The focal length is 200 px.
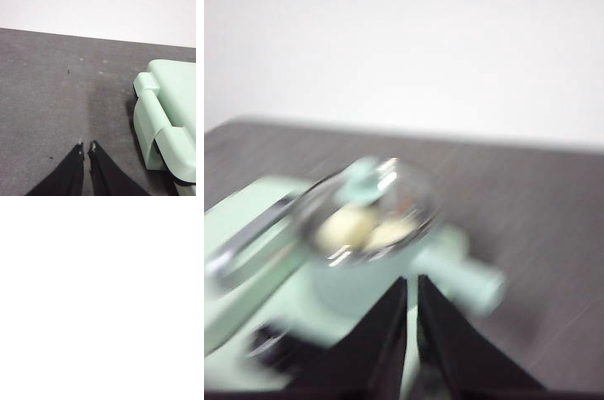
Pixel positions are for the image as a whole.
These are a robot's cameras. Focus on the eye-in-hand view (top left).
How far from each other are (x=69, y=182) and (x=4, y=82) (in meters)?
0.351

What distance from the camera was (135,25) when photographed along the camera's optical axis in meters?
0.667

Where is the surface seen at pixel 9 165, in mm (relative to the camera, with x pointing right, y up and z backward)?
(-105, -79, -233)

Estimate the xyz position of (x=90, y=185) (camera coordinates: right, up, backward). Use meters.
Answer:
(-0.008, -0.099, -0.227)

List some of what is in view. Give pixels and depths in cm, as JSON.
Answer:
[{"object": "dark grey table", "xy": [22, 95], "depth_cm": 35.2}]

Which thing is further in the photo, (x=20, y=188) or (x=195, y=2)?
(x=195, y=2)

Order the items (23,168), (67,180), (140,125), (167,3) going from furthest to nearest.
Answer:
(167,3)
(140,125)
(23,168)
(67,180)

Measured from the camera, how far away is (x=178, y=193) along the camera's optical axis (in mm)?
212

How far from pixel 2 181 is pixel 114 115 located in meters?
0.192

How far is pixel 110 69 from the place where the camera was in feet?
1.613

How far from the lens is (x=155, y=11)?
0.647 meters

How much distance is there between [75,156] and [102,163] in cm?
1.5

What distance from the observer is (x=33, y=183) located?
0.719 feet

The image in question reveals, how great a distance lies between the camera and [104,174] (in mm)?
82

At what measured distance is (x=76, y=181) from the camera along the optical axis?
88mm

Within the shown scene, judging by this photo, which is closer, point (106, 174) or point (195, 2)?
point (106, 174)

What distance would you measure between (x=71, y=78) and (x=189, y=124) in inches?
10.85

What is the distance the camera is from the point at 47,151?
25.7 centimetres
